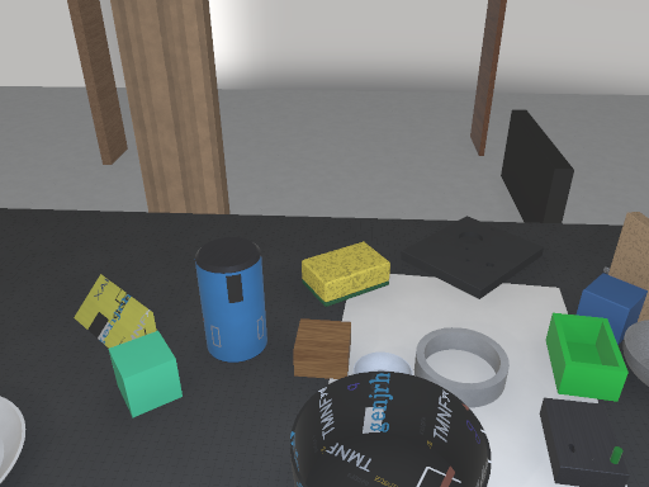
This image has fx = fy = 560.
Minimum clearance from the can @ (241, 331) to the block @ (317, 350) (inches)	1.4
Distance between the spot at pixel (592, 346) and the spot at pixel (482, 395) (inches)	6.4
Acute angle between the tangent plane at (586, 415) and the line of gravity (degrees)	90
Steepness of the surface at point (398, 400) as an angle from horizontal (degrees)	85
